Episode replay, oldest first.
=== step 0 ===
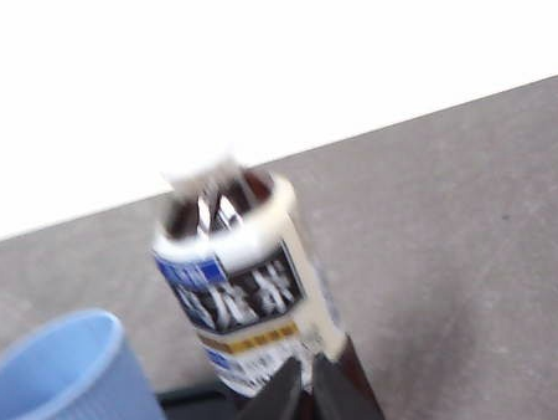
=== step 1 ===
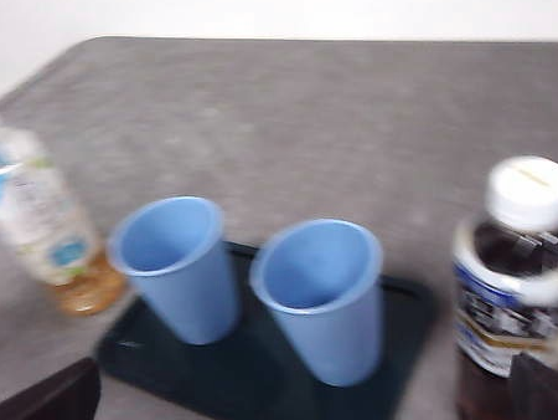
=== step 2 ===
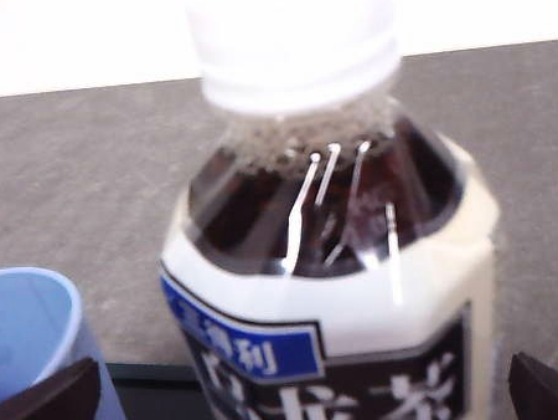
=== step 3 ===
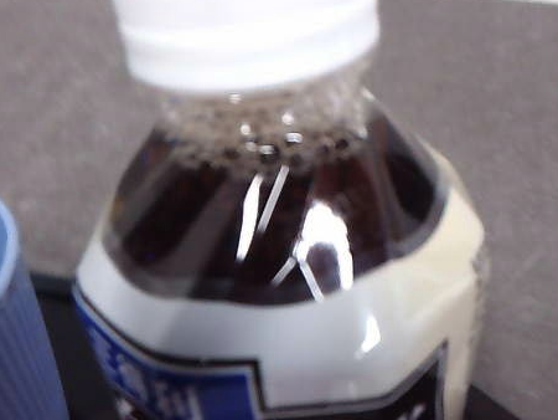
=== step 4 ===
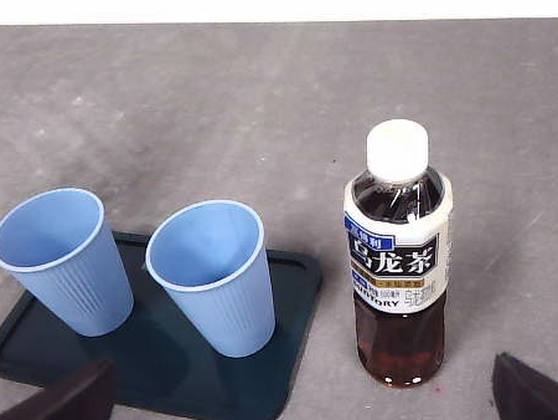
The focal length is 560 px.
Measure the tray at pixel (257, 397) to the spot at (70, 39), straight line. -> ~667 mm
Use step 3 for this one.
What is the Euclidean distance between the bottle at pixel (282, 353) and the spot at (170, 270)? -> ~15 mm
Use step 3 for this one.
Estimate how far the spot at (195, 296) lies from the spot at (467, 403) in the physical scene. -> ~58 mm
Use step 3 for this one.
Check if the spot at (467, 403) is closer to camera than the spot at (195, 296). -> no
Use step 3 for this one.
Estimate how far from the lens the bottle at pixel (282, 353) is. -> ~58 mm
